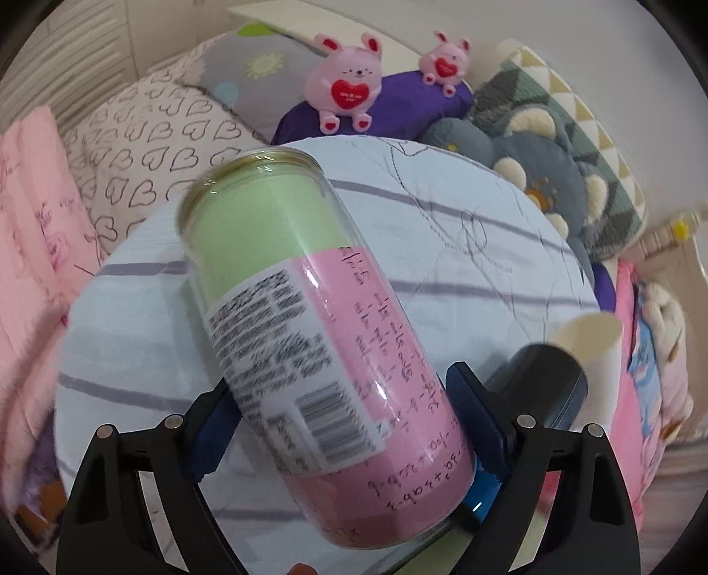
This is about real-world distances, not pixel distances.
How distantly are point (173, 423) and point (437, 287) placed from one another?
14.8 centimetres

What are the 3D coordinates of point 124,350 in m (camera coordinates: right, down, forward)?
(-0.110, 0.030, 0.098)

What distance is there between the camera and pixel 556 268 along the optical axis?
0.205m

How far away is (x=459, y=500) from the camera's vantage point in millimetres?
63

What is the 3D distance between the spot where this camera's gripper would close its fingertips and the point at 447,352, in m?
0.060

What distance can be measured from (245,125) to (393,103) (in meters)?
0.442

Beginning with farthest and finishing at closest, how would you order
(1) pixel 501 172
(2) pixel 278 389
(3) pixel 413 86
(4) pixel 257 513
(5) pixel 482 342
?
(1) pixel 501 172
(3) pixel 413 86
(5) pixel 482 342
(4) pixel 257 513
(2) pixel 278 389

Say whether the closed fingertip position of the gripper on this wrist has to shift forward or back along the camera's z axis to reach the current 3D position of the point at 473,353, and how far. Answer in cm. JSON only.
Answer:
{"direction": "forward", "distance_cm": 2.2}

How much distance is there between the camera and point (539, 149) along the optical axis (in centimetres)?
47.4

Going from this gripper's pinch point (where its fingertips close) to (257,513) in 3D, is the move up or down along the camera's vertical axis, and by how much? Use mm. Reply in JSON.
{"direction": "down", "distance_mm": 75}

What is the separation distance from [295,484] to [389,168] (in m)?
0.183

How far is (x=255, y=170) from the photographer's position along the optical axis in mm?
82

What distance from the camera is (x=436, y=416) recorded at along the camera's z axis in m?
0.072

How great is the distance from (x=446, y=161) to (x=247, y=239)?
185 mm

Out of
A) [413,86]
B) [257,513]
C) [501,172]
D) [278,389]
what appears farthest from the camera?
[501,172]

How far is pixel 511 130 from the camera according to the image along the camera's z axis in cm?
50.4

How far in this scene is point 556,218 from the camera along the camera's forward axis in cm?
51.2

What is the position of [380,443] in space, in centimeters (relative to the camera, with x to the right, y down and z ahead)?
(0.8, 3.9, 6.2)

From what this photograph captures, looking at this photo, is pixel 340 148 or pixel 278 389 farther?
pixel 340 148

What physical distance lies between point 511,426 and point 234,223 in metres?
0.105

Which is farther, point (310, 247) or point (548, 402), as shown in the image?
point (548, 402)

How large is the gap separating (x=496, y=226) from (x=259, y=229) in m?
0.185

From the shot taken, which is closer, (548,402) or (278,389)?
(278,389)

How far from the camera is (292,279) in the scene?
0.072 metres

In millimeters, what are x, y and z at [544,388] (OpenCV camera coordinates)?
(98, 49, 104)

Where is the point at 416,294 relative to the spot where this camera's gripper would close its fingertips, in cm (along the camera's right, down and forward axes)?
(3.9, -3.3, 2.1)

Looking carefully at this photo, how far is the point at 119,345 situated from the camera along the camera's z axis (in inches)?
3.86
